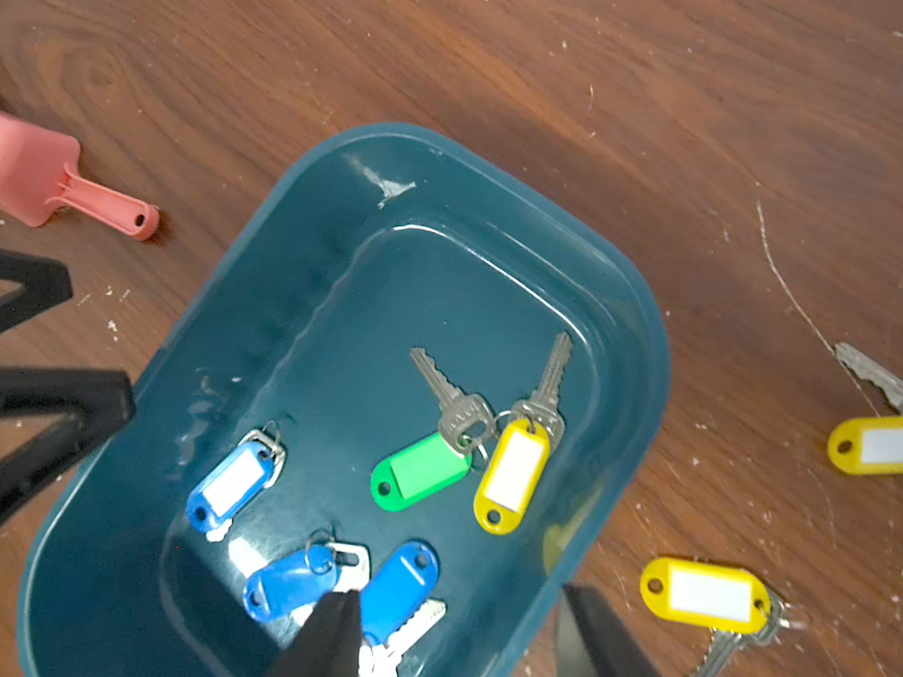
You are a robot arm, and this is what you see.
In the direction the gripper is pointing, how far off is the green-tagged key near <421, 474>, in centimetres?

12.7 cm.

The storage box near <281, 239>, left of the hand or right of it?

Left.

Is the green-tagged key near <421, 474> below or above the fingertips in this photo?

Above.

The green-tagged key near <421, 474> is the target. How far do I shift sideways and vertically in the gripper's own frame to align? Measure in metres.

Left by 0.014 m, then down by 0.079 m.

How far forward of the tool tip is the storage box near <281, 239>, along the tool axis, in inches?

6.1 in.

